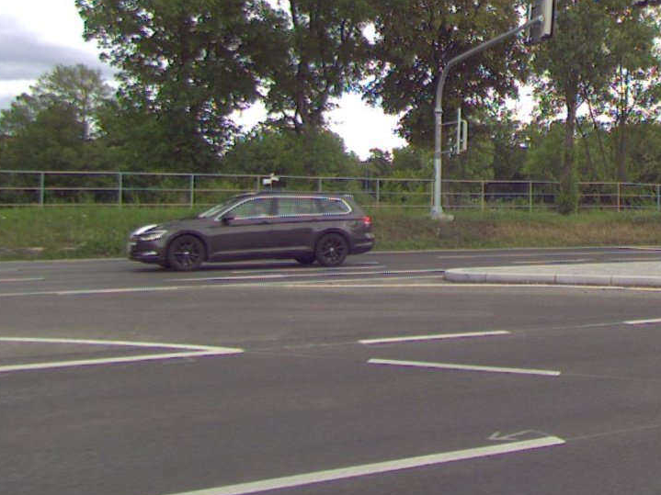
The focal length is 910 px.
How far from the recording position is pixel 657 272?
40.8 feet

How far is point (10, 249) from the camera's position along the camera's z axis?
23321 millimetres

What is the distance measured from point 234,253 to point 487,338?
10.2 meters

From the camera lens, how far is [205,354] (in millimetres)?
7814

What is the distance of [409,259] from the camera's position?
730 inches

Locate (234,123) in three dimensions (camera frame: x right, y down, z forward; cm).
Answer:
(-334, -433, 3371)

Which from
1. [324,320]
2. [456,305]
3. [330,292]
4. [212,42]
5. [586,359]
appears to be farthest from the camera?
[212,42]

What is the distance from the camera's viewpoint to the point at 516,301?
10721 mm

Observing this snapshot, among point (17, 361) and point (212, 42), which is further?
point (212, 42)

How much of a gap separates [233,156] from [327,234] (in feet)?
55.1

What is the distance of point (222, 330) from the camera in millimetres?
9038

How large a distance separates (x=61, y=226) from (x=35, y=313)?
14.3 metres

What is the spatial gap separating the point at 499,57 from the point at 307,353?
2792 cm

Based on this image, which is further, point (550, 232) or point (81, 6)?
point (81, 6)

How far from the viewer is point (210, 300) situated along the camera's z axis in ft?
38.1

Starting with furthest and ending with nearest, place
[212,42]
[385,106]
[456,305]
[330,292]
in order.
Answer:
[385,106], [212,42], [330,292], [456,305]

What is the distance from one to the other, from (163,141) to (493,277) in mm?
20427

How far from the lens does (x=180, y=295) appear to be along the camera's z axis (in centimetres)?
1209

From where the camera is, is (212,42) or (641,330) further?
(212,42)

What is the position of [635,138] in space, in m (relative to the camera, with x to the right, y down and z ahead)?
(14.48, -4.98, 41.33)

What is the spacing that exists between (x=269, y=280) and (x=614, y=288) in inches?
203

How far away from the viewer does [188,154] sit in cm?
3273

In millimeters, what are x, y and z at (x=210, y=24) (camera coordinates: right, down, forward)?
(-3780, -6964, 30128)
